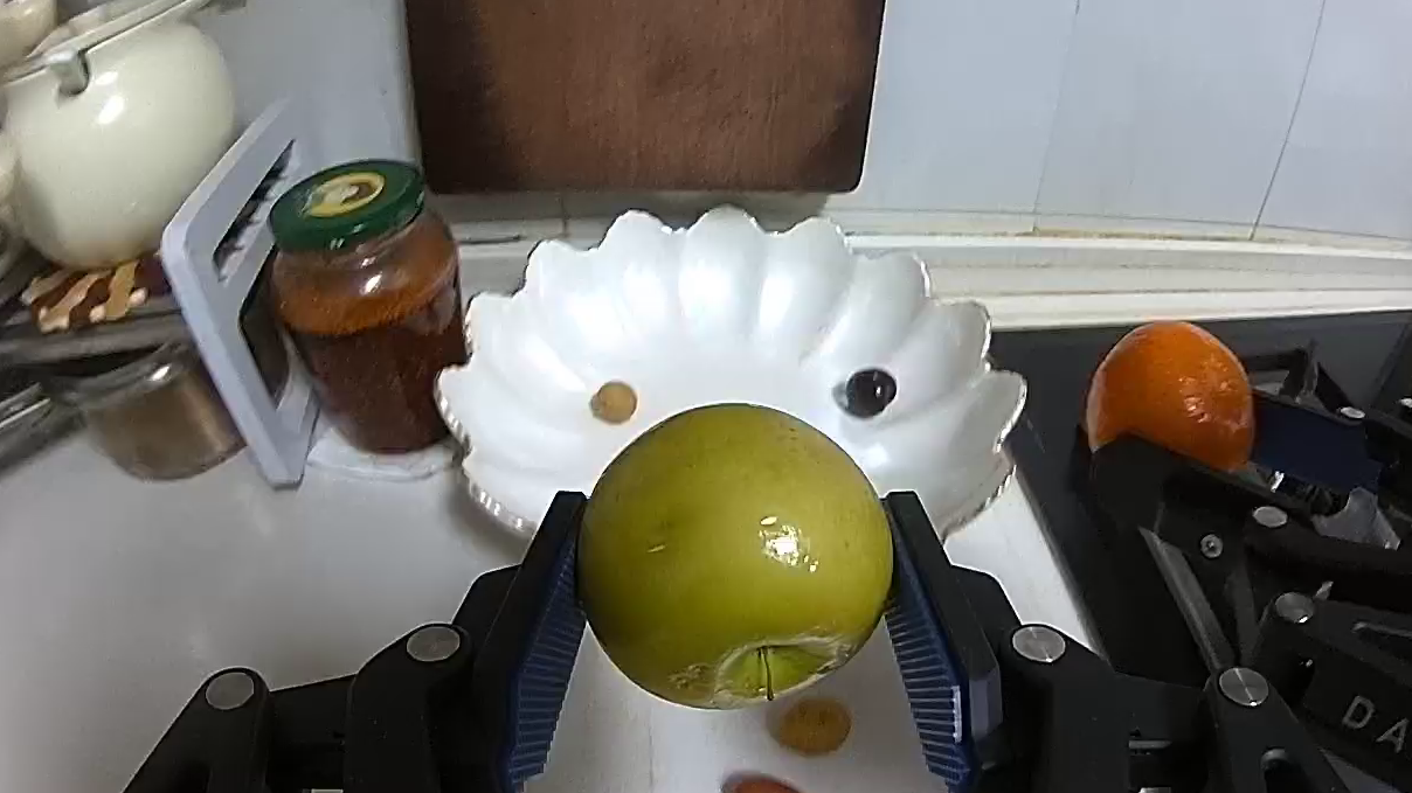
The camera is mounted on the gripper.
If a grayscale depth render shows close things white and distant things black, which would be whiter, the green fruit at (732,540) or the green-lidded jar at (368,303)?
the green fruit

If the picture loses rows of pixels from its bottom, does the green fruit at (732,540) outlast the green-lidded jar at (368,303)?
no

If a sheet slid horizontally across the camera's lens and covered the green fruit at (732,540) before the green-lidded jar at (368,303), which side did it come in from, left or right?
right

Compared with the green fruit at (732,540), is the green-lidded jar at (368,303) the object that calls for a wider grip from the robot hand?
yes

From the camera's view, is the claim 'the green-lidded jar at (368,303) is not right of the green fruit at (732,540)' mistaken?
no

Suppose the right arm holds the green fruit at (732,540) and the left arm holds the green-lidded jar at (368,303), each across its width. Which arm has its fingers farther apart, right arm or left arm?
left arm

